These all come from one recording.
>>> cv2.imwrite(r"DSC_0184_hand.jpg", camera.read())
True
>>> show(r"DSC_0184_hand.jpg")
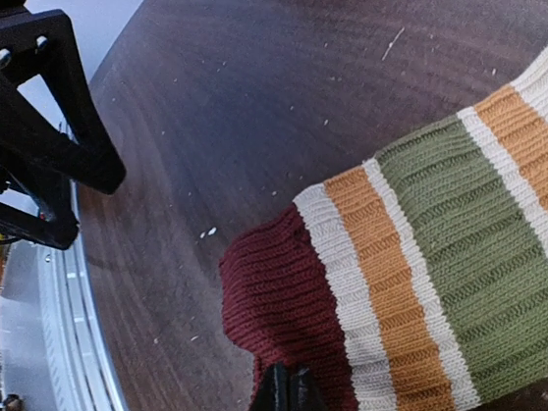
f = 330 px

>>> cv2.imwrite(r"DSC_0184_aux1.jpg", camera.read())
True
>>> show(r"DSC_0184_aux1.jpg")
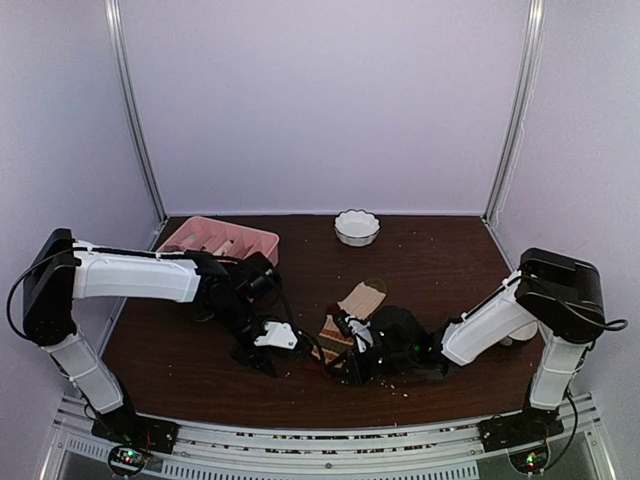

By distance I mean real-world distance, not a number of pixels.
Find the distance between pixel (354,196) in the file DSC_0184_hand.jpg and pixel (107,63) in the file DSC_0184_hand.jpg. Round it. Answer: 19 in
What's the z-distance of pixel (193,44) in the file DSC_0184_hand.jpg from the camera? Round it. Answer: 9 in
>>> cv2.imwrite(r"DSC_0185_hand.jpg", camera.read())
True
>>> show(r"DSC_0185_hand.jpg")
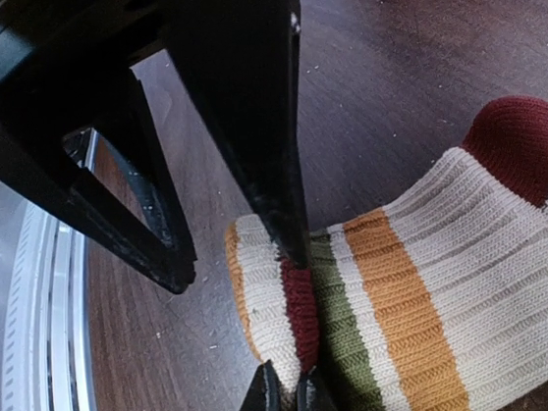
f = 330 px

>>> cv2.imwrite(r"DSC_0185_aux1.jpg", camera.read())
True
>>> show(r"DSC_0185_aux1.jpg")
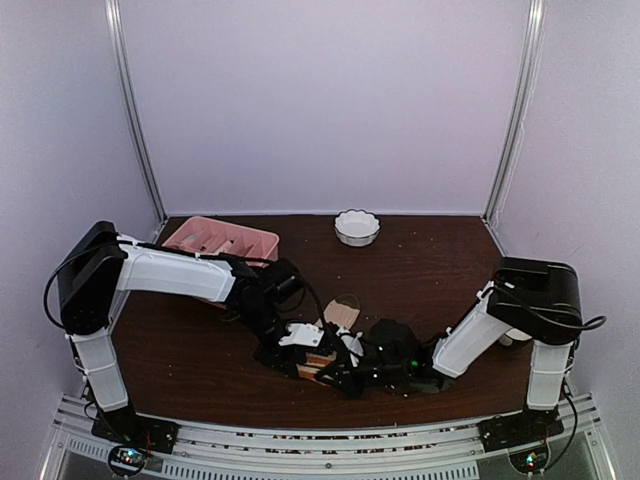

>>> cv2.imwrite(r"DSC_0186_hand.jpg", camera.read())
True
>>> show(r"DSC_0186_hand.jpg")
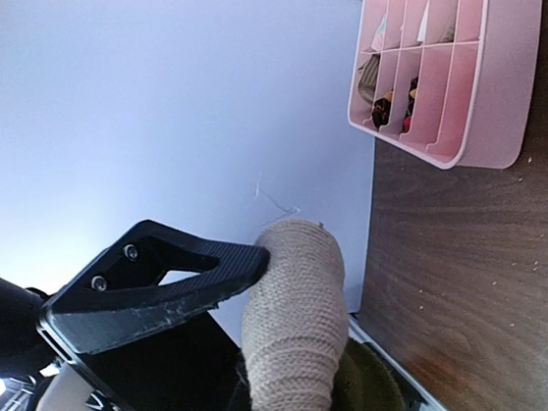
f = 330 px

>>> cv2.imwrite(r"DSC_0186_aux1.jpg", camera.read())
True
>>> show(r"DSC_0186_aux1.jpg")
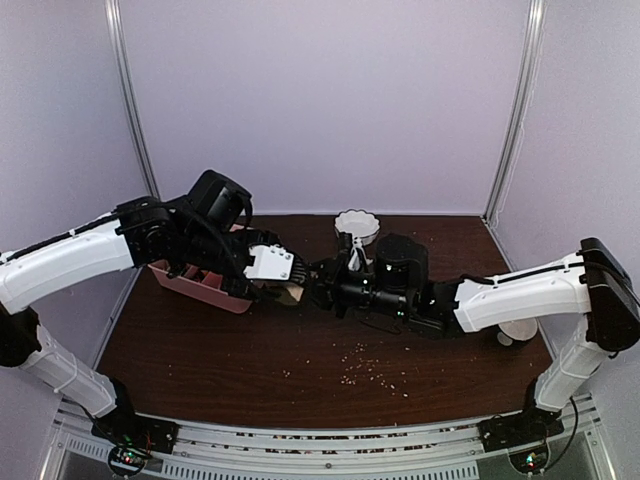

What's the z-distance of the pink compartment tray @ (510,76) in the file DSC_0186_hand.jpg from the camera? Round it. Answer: 9 in
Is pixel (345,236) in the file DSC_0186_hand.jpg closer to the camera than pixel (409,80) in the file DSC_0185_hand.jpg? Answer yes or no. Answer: no
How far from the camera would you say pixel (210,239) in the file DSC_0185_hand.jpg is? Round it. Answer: 6 in
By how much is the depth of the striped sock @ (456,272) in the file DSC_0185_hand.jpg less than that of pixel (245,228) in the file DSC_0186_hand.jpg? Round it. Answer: 22 in
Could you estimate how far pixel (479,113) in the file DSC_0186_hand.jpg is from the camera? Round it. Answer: 9 in
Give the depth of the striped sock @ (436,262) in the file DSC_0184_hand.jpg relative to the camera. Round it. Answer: 3 in
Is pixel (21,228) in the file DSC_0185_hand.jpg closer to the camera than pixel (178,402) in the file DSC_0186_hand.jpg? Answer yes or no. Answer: no
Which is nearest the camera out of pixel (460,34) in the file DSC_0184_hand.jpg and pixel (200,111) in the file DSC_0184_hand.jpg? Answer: pixel (460,34) in the file DSC_0184_hand.jpg
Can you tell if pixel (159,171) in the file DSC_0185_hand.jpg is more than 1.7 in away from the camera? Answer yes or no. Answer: yes
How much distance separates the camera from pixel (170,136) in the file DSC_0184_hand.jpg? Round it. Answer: 8 in
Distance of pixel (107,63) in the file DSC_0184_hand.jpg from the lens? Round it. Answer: 17 in
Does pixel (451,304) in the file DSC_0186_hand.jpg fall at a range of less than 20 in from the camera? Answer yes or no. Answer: yes
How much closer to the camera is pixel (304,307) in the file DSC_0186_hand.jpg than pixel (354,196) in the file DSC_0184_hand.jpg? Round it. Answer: 1 in
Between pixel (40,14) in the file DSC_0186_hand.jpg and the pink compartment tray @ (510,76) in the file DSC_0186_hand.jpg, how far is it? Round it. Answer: 35 in
